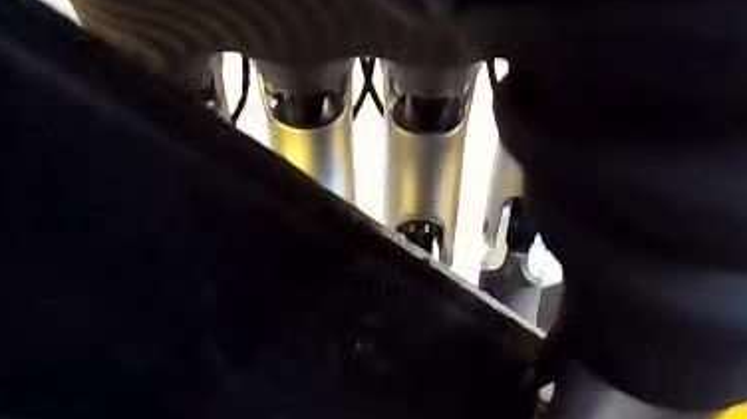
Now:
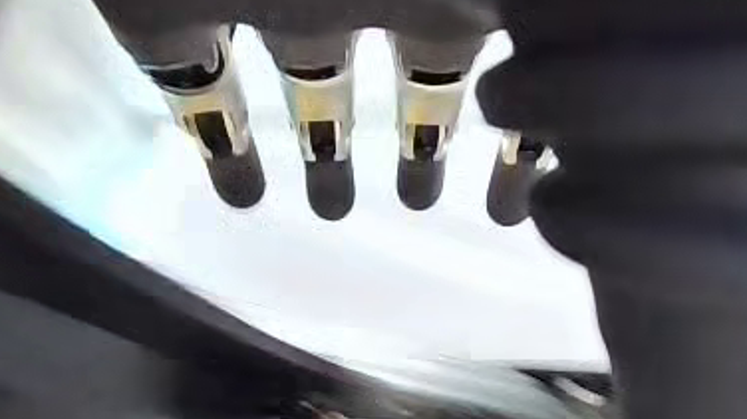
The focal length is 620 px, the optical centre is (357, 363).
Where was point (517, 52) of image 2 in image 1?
on the gripper
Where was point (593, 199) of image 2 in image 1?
on the gripper
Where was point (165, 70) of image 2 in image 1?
on the gripper
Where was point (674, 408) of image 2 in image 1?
on the gripper
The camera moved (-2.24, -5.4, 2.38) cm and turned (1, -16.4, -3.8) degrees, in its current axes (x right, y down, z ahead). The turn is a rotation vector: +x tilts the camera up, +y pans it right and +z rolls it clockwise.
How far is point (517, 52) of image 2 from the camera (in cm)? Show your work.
Match in image 1: it moves with the camera, so can't triangulate
Depth ≈ 6.1 cm
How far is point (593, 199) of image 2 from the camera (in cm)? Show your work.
Match in image 1: it moves with the camera, so can't triangulate
Depth ≈ 6.2 cm
